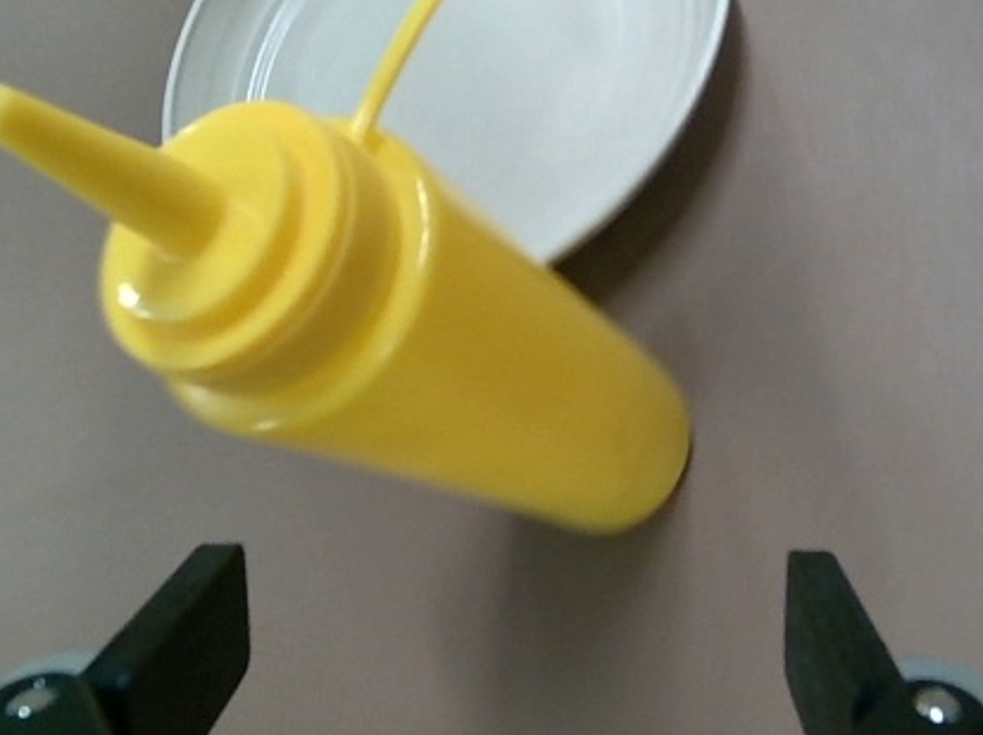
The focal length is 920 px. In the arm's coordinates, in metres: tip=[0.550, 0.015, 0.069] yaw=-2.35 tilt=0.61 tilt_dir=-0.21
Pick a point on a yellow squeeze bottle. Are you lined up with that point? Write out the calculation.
Yellow squeeze bottle: pixel (415, 341)
Spot straight below the gripper: (645, 582)
Gap right in the image ≈ 0.011 m (as if seen from straight overhead; perspective puts the point's pixel left of the landing spot)
Gap up in the image ≈ 0.025 m
Image right, in the arm's axes = (cos(yaw), sin(yaw)) = (cos(-2.35), sin(-2.35)) = (-0.703, -0.711)
Image up, in the arm's axes = (-sin(yaw), cos(yaw)) = (0.711, -0.703)
Move = gap right · image right + gap up · image up = 0.011 · (-0.703, -0.711) + 0.025 · (0.711, -0.703) = (0.010, -0.025) m
Goal = tip + move = (0.550, 0.015) + (0.010, -0.025) = (0.560, -0.010) m
Length of the move = √(0.010² + (-0.025)²) = 0.027 m
Lined up (within 0.02 m)? 0.027 ≥ 0.02, so no
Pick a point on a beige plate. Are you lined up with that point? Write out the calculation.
Beige plate: pixel (534, 20)
Spot straight below the gripper: (645, 582)
Gap right in the image ≈ -0.029 m
Gap up in the image ≈ 0.170 m
Image right, in the arm's axes = (cos(yaw), sin(yaw)) = (cos(-2.35), sin(-2.35)) = (-0.703, -0.711)
Image up, in the arm's axes = (-sin(yaw), cos(yaw)) = (0.711, -0.703)
Move = gap right · image right + gap up · image up = -0.029 · (-0.703, -0.711) + 0.170 · (0.711, -0.703) = (0.141, -0.099) m
Goal = tip + move = (0.550, 0.015) + (0.141, -0.099) = (0.691, -0.084) m
Length of the move = √(0.141² + (-0.099)²) = 0.172 m
Lined up (within 0.02 m)? 0.172 ≥ 0.02, so no
